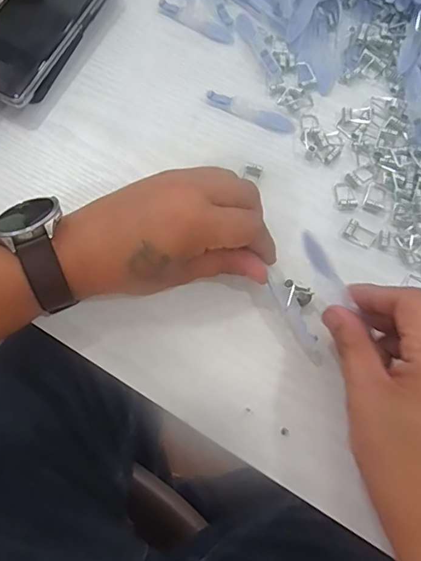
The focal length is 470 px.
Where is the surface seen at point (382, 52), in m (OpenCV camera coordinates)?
(0.148, -0.197, 0.398)

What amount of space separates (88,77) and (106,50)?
0.031 meters

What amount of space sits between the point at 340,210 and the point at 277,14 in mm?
193

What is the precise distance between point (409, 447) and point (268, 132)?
0.245m

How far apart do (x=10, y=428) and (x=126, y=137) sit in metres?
0.293

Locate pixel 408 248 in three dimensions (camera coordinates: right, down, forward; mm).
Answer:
(145, -25, 359)

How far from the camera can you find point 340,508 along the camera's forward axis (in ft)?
1.028

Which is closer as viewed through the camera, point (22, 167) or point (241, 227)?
point (241, 227)

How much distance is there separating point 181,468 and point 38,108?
28.59 inches

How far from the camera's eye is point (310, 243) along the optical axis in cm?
32.3

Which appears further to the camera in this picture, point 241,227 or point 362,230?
point 362,230

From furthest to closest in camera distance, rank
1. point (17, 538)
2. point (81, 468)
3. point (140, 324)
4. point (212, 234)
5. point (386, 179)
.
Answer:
point (81, 468) > point (17, 538) > point (386, 179) > point (140, 324) > point (212, 234)

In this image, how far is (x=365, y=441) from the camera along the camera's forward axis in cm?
27.4

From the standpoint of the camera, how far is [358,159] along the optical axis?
375mm

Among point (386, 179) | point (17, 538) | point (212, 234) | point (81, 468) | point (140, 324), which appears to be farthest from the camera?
point (81, 468)

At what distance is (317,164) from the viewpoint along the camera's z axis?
0.377m

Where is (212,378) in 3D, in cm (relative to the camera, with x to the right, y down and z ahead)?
(0.1, 6.6, 33.4)

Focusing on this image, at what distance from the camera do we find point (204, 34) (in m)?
0.400

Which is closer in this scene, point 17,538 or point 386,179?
point 386,179

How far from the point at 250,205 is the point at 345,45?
197 mm

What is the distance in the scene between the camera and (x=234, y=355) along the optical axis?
0.338 metres

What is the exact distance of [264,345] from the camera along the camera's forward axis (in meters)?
0.341

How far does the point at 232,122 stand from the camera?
0.382 m
